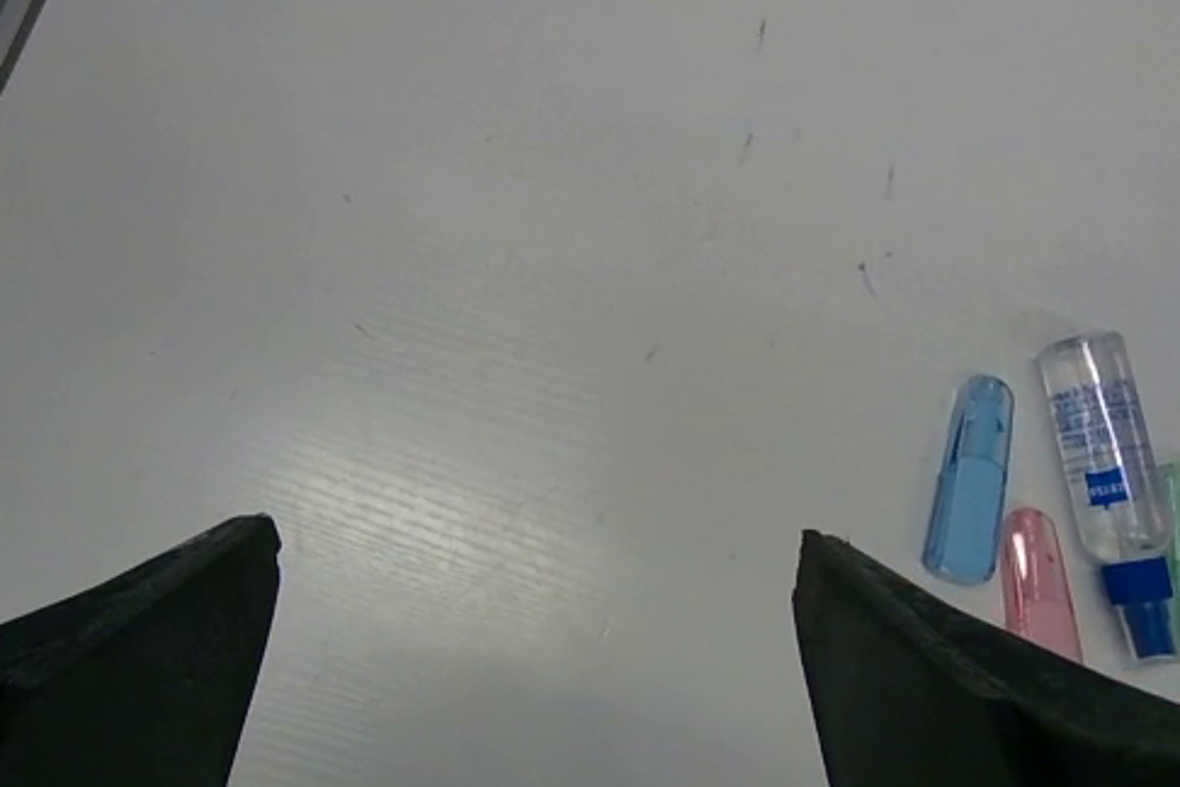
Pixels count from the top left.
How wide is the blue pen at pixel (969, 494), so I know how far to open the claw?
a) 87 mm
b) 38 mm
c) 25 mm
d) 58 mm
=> c)
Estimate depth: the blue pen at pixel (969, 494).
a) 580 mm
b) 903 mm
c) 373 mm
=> c)
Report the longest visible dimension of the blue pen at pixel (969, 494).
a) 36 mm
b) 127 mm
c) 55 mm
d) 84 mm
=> d)
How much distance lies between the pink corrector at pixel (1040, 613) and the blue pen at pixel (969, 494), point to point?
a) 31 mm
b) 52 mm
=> b)
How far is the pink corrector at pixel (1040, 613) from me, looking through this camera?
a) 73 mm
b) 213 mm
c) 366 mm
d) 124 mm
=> c)
